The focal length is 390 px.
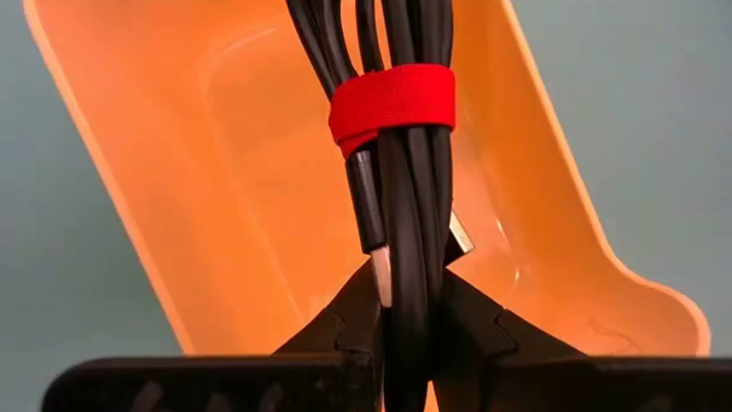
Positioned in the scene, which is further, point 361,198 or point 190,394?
point 361,198

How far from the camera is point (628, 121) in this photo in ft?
0.684

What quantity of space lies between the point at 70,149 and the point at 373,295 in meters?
0.169

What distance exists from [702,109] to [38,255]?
343 mm

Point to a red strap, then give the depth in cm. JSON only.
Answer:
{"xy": [391, 100], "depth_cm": 7.9}

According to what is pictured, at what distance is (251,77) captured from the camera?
18.3cm

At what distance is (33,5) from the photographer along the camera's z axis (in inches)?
4.04

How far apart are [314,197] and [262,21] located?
0.276 ft

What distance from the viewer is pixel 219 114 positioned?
0.180 m

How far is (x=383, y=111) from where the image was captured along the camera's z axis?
0.079 metres

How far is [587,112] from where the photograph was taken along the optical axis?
20.6 cm

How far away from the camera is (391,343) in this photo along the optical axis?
0.255 feet

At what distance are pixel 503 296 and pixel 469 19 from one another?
13.0cm

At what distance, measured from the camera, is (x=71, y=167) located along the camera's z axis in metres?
0.174

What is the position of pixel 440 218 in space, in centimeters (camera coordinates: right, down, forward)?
(1.6, 0.3, 8.3)

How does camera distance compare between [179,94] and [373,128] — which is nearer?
[373,128]

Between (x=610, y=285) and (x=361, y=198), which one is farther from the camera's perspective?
(x=610, y=285)

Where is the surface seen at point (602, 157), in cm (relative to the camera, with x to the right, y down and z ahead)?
(12.6, -2.6, 20.6)
